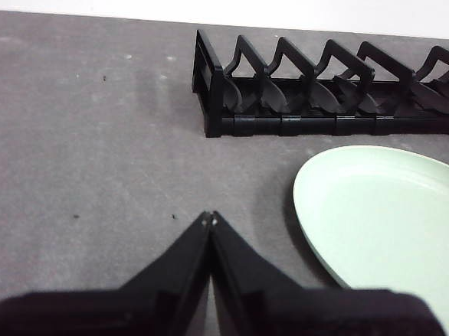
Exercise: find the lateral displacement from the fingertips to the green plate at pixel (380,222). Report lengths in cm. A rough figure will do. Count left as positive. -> -14
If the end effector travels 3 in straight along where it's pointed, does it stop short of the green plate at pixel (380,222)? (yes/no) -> Yes.
